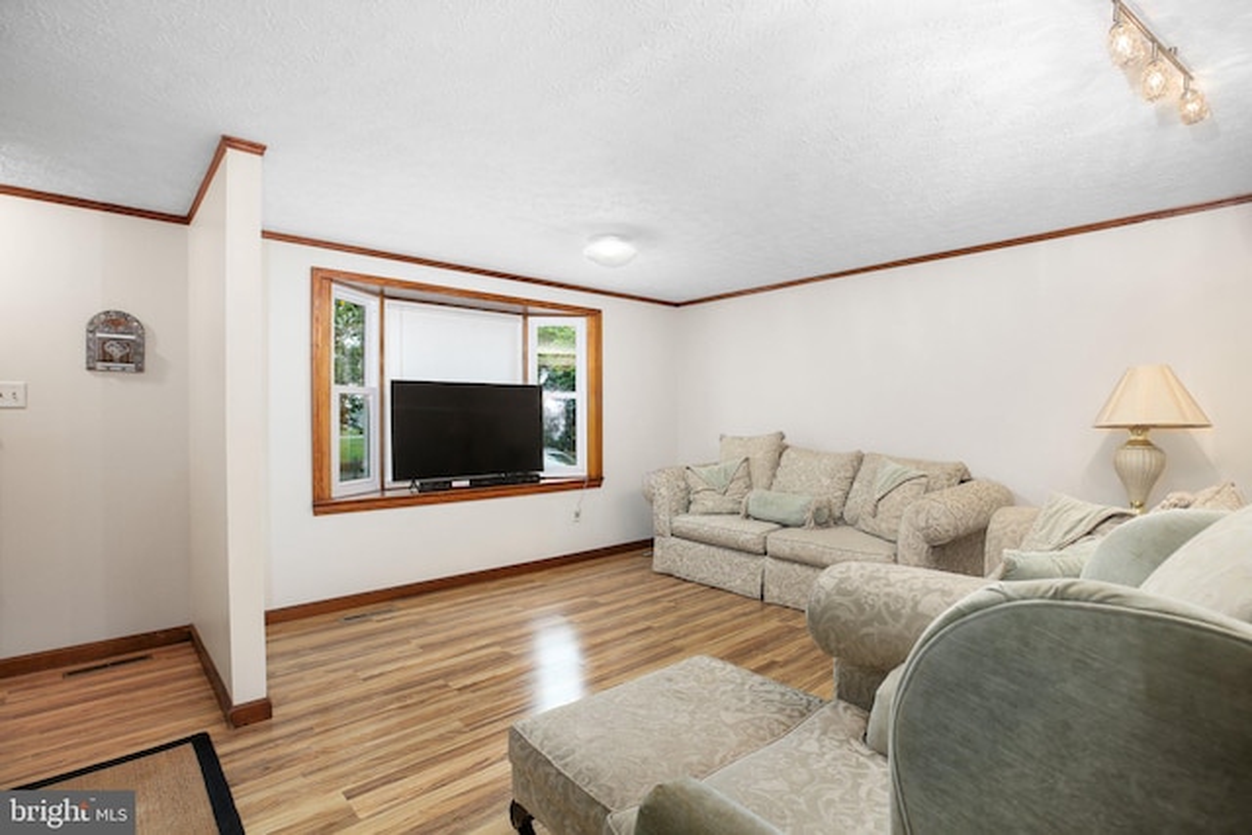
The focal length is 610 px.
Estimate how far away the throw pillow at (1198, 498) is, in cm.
238.7
